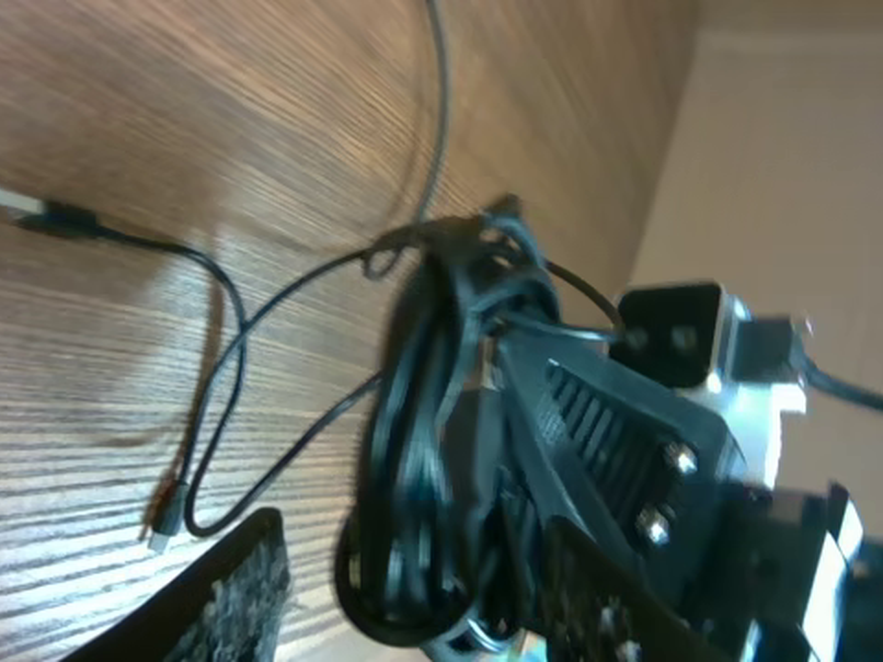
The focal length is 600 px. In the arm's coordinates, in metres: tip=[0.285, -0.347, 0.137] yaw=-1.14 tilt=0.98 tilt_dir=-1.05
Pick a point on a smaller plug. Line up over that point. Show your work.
Smaller plug: at (168, 523)
Going straight down, the gripper lands at: (365, 519)
Error right in the image ≈ 0.042 m (measured parallel to the ground, though from here the point appears left of the landing spot)
Error up in the image ≈ -0.095 m
Image right, in the arm's axes = (cos(yaw), sin(yaw)) = (cos(-1.14), sin(-1.14)) = (0.418, -0.909)
Image up, in the arm's axes = (-sin(yaw), cos(yaw)) = (0.909, 0.418)
Move = error right * image right + error up * image up = 0.042 * (0.418, -0.909) + (-0.095) * (0.909, 0.418) = (-0.069, -0.078) m
Goal = tip + move = (0.285, -0.347) + (-0.069, -0.078) = (0.216, -0.425) m
Length of the move = sqrt((-0.069)^2 + (-0.078)^2) = 0.104 m
Lined up before moving (within 0.02 m)? 0.104 >= 0.02, so no
